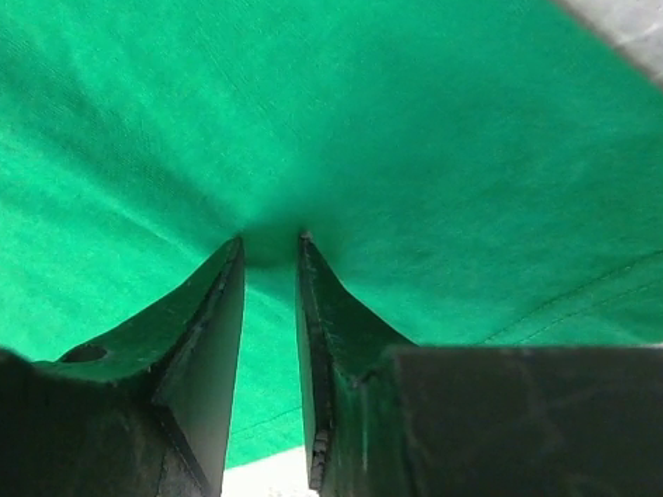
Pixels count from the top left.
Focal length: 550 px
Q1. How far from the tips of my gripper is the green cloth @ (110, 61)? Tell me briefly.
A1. 6.3cm.

